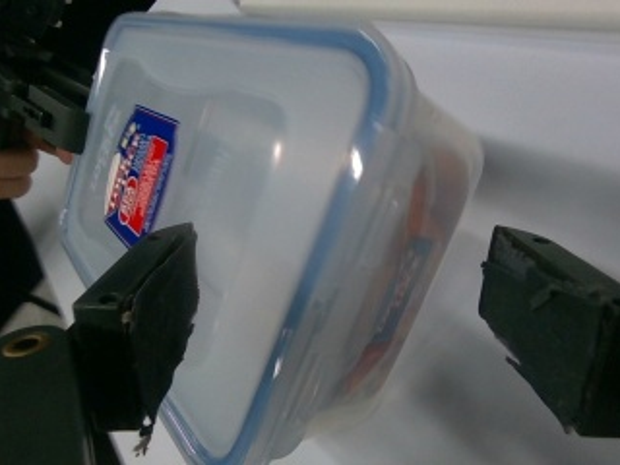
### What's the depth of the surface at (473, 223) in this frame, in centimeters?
16.5 cm.

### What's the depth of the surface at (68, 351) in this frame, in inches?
2.4 in.

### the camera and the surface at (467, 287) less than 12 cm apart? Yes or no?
No.

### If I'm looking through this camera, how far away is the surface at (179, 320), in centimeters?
8.4 cm.

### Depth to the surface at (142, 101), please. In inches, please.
7.0 in.

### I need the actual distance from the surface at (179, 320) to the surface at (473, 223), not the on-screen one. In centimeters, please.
12.2 cm.

